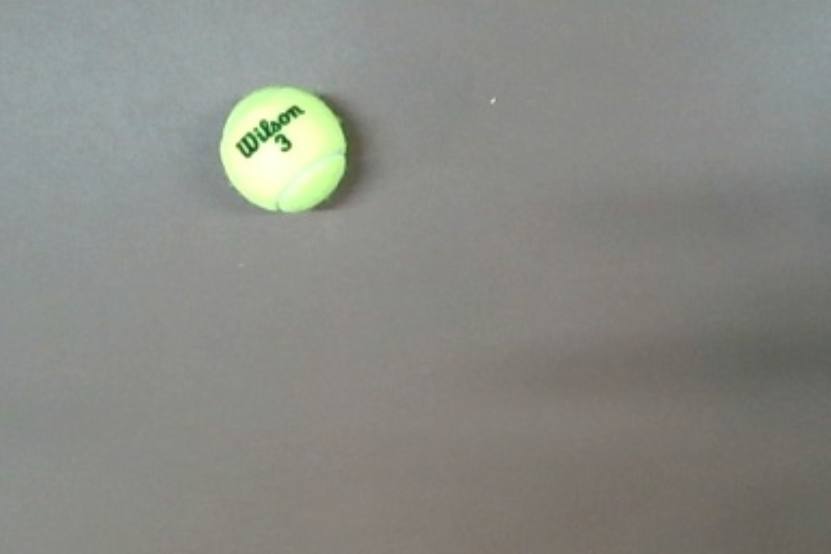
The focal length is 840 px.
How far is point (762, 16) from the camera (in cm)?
48.5
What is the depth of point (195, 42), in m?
0.48
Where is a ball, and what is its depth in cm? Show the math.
Location: (284, 139)
Endpoints: (221, 149), (345, 149)
Apparent span = 345 - 221 = 124 px
Real span ≈ 6.6 cm
Depth = focal length × real span / apparent span = 840 × 6.6 / 124 = 44.7 cm
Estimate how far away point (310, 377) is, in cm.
53.9
